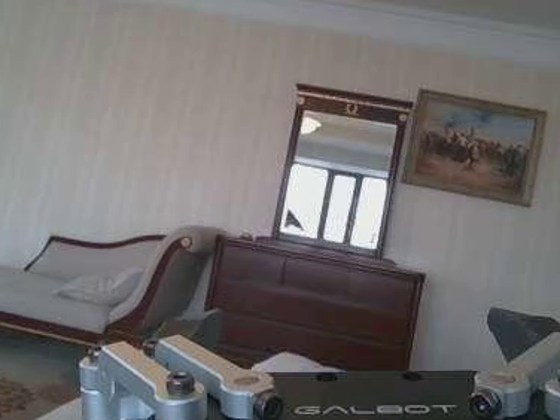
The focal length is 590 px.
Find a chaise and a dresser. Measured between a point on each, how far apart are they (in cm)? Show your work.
Chaise: pixel (26, 283), depth ≈ 325.9 cm
Dresser: pixel (316, 306), depth ≈ 318.2 cm
Gap in the image plane ≈ 162.4 cm
Depth gap = 325.9 − 318.2 = 7.7 cm
Distance = √(gap in the image plane² + depth gap²) = √(162.4² + 7.7²) = 162.6 cm
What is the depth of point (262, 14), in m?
3.826
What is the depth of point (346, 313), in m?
3.168
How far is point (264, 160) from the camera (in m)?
3.751
